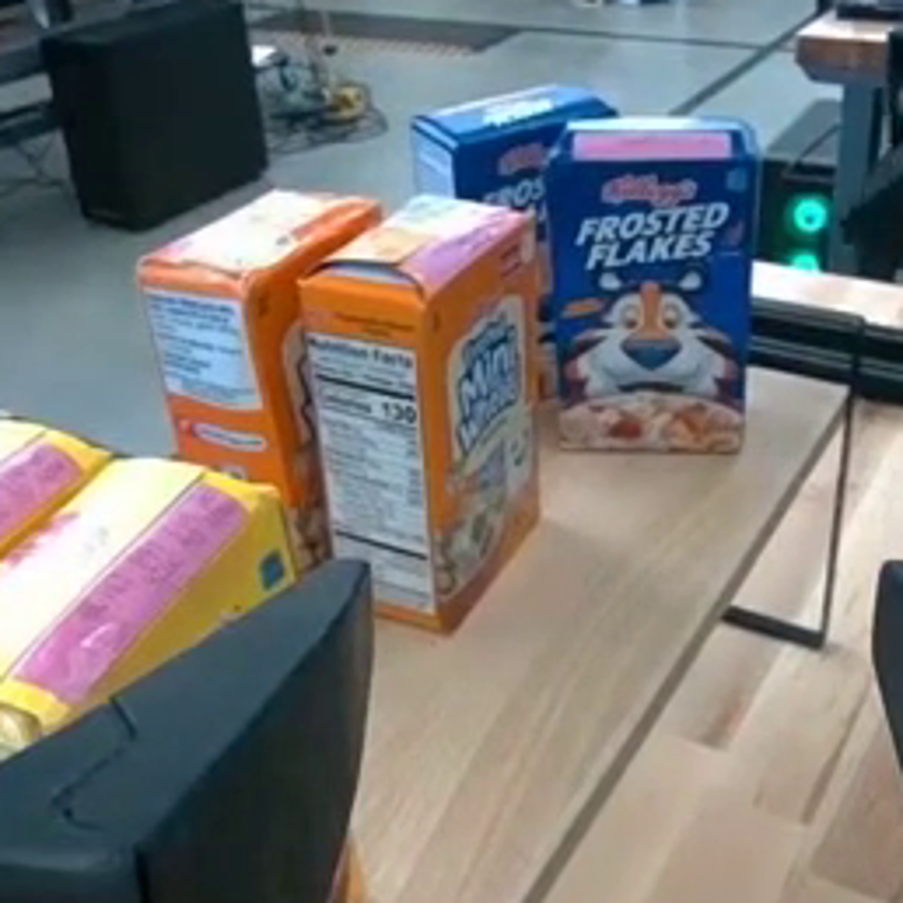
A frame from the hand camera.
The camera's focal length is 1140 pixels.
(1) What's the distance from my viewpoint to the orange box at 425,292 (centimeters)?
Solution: 30.5 centimetres
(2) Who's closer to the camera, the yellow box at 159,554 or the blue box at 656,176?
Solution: The yellow box
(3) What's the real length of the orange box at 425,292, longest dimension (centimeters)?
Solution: 13.3 centimetres
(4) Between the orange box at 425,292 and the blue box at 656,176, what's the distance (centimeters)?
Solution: 12.5 centimetres
